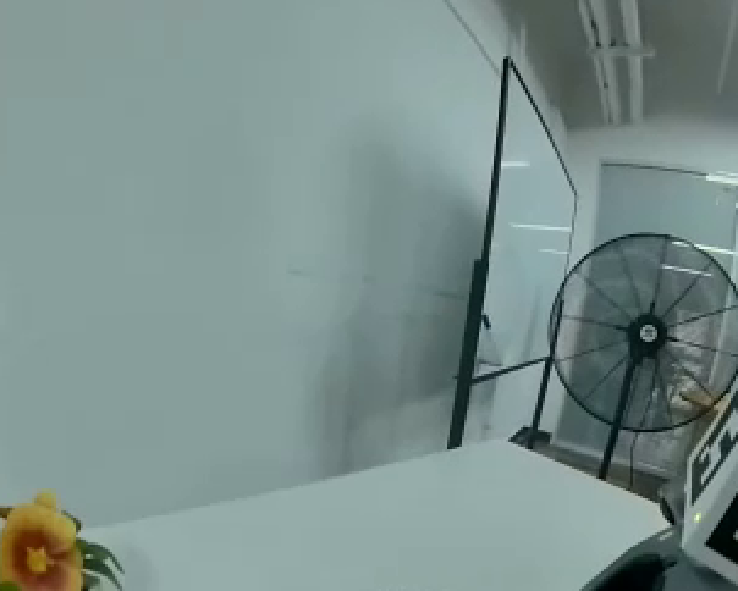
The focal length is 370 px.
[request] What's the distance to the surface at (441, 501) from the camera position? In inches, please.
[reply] 18 inches
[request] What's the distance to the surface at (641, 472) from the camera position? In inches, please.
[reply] 84 inches
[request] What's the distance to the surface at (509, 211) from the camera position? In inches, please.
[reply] 40 inches
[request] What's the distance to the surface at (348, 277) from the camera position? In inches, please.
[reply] 39 inches
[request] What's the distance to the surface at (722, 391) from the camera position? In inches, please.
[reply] 40 inches
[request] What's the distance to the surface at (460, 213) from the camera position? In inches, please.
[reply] 57 inches
